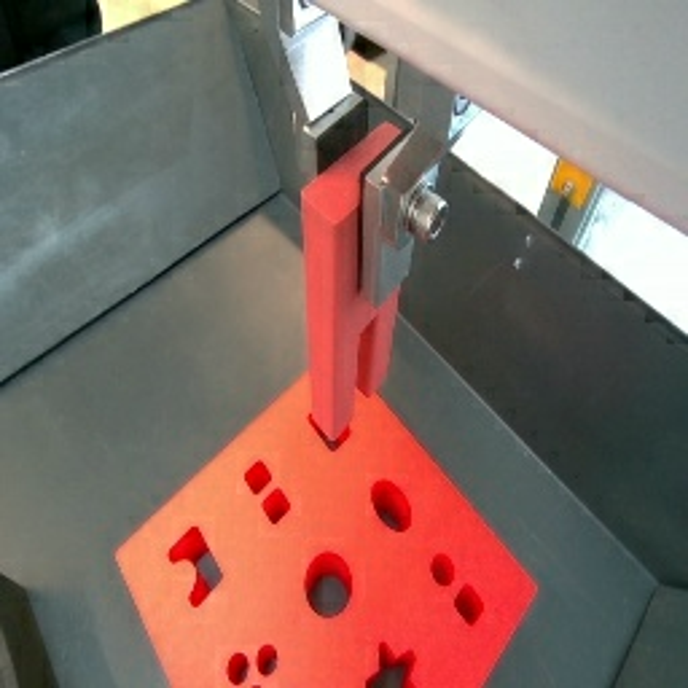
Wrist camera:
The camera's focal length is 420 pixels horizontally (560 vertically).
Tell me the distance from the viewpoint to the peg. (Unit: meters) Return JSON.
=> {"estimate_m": 0.144}
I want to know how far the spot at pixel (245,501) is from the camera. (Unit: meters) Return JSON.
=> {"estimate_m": 0.342}
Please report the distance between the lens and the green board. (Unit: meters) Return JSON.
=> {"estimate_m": null}
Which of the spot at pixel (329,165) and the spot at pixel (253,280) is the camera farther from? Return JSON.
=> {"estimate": "spot at pixel (253,280)"}
